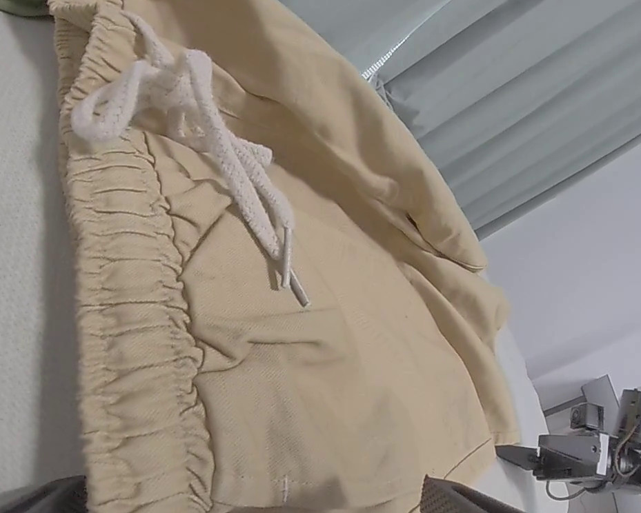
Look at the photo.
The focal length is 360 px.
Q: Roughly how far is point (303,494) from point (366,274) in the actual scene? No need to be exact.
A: 15 centimetres
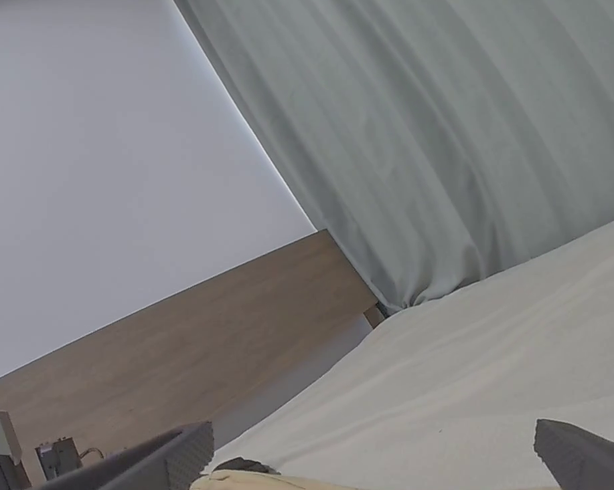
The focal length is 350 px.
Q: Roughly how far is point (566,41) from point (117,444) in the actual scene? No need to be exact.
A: 158 centimetres
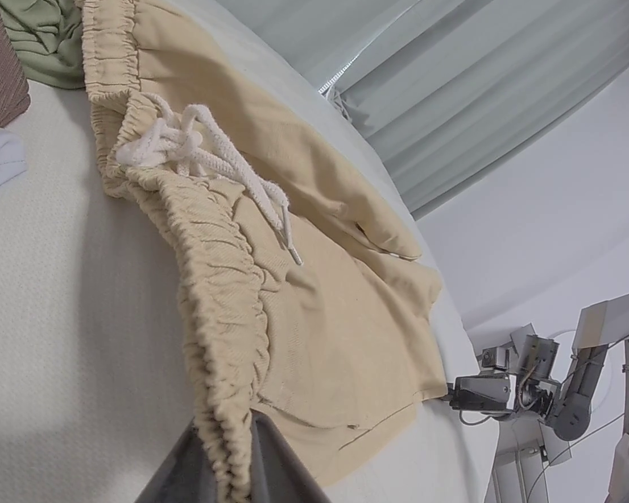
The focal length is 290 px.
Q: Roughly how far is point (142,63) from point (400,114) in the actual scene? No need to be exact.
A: 163 centimetres
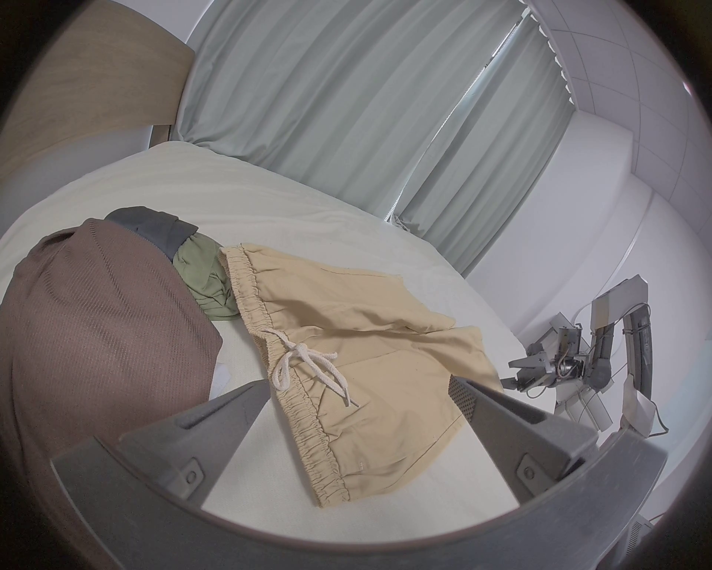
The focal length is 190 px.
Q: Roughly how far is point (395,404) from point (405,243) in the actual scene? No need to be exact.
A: 96 centimetres
